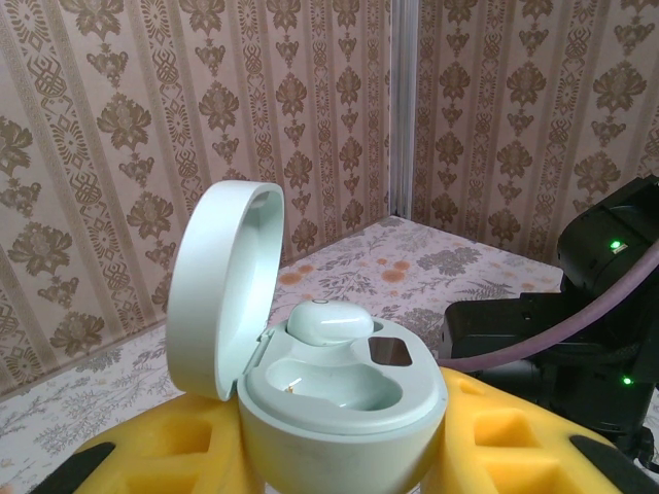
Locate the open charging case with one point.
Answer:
(350, 407)

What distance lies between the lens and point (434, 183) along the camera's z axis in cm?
91.2

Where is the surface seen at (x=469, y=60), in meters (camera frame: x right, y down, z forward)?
(0.257, -0.355, 0.753)

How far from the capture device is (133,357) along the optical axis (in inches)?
21.69

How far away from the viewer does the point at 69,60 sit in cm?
47.3

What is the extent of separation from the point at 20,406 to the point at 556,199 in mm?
871

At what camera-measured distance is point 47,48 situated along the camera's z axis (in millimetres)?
456

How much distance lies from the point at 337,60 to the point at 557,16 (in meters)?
0.367

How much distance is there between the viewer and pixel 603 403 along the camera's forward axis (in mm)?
231

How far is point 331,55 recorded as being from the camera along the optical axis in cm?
73.2

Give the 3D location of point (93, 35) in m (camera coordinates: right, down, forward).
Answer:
(-0.291, -0.257, 0.481)

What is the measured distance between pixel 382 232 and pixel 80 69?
23.35 inches

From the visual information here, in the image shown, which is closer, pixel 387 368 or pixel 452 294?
pixel 387 368

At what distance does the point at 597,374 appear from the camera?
225mm

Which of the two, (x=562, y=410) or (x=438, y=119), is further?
(x=438, y=119)

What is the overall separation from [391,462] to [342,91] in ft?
2.597

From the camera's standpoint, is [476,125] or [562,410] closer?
[562,410]

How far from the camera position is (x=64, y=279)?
53.9cm
